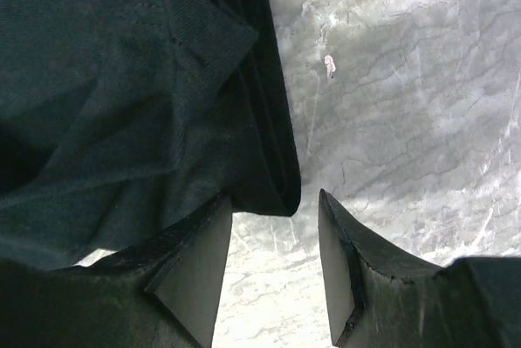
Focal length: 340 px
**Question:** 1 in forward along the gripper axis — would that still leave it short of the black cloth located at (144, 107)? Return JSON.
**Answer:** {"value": false}

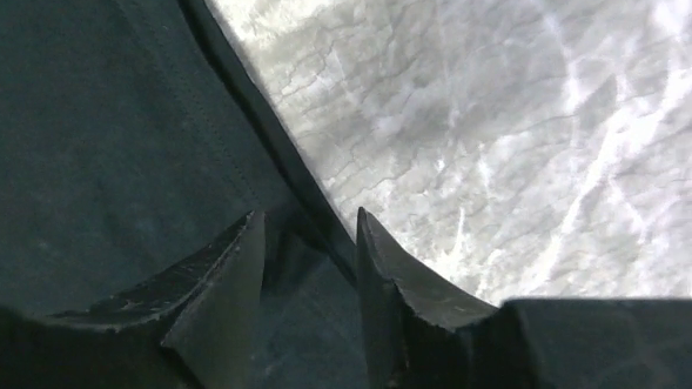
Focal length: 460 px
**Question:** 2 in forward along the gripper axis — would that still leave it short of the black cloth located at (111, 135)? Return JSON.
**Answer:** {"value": false}

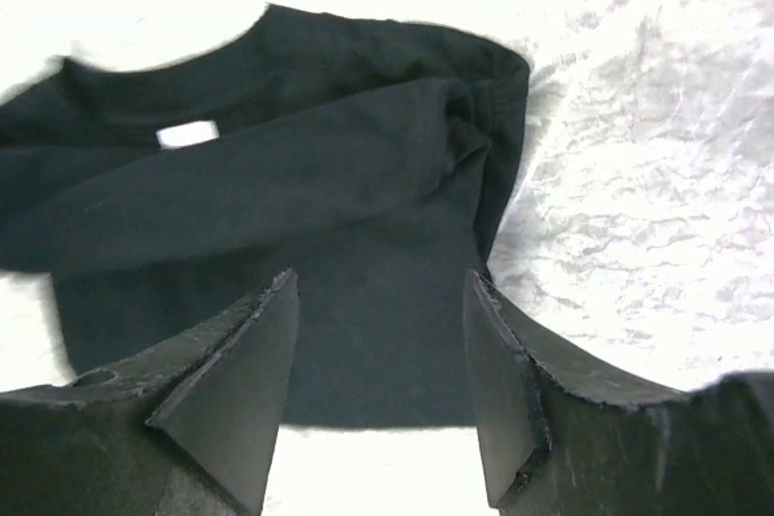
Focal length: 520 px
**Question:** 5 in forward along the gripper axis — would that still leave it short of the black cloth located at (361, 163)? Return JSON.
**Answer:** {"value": false}

